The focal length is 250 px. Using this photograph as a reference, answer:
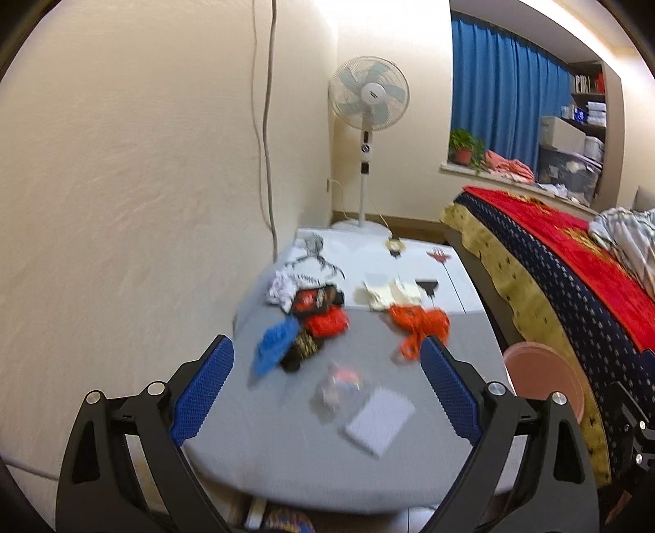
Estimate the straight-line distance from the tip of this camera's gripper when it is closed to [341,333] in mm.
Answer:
306

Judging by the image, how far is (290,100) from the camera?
51.8 cm

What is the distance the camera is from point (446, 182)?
1.566 meters

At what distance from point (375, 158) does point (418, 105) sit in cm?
48.1

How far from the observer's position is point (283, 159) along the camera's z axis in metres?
0.537

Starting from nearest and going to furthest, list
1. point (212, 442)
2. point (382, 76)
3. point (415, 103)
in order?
point (212, 442) → point (382, 76) → point (415, 103)

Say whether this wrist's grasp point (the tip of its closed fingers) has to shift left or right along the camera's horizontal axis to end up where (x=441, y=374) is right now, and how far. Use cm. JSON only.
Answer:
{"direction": "right", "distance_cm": 4.5}

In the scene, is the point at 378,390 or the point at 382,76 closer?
the point at 378,390

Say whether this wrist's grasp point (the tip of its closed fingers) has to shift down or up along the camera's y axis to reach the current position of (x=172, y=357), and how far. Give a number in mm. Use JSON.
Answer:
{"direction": "down", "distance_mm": 60}

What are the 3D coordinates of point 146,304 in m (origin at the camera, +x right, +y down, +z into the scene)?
(-0.163, 0.032, 0.182)

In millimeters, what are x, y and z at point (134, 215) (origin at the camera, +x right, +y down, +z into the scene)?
(-159, -42, 158)

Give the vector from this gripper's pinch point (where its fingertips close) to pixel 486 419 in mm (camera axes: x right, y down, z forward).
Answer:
(49, 12, -75)

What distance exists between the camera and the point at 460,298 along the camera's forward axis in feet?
1.649

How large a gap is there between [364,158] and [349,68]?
0.534 meters

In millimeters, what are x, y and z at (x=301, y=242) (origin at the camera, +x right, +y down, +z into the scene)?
(-78, -72, 718)

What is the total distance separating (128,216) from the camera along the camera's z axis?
0.499 ft

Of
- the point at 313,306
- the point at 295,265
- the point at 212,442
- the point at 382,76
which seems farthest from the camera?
the point at 382,76

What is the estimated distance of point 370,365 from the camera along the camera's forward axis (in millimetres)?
365

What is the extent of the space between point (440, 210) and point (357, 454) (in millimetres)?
1751

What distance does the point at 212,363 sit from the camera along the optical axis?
87mm

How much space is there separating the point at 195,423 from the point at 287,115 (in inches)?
23.89

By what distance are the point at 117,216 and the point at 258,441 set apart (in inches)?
11.06

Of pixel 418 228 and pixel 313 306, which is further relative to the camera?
pixel 418 228

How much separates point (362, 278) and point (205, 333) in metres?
0.378

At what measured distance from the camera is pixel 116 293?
0.144 metres

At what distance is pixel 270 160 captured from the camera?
45.9 cm

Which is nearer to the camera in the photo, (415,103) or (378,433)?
(378,433)
